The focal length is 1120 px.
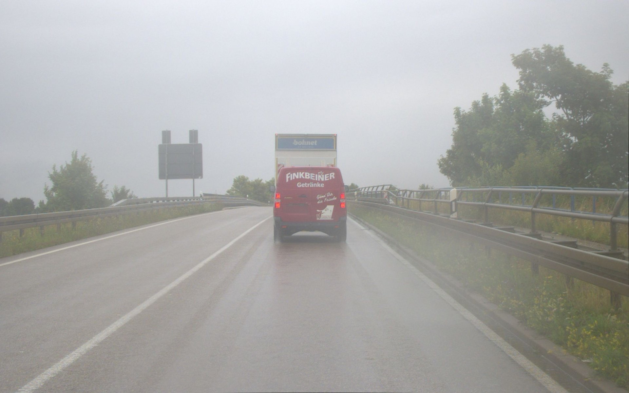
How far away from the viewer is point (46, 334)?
11.0 m

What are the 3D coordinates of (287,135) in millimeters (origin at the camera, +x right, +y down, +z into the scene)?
(-1020, -2287, 45535)

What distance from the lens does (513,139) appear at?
49987 mm

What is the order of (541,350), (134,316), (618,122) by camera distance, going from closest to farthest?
1. (541,350)
2. (134,316)
3. (618,122)

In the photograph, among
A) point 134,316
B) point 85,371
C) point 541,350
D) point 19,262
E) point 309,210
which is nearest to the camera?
point 85,371

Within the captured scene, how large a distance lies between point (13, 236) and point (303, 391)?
59.5 feet

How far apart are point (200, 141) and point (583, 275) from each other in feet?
218

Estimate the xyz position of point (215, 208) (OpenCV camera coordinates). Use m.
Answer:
(-5.57, 0.90, 64.36)

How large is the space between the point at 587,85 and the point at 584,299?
25824 millimetres

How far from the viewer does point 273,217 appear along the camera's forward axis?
27.4 metres

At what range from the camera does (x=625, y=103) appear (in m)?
37.0

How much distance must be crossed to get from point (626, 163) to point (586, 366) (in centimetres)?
2991

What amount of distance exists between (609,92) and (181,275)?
2248 cm

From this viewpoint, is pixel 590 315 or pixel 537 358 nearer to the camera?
pixel 537 358

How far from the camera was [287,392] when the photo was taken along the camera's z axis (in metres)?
8.08

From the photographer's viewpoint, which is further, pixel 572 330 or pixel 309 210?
pixel 309 210

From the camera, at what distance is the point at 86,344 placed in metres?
10.3

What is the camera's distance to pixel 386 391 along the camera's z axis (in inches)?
318

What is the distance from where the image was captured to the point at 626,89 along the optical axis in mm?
38562

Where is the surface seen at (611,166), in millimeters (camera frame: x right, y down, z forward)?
(9617, -821, 36131)

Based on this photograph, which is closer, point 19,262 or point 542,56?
point 19,262

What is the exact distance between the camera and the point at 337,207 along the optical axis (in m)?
27.3

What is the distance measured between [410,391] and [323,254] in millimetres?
19228
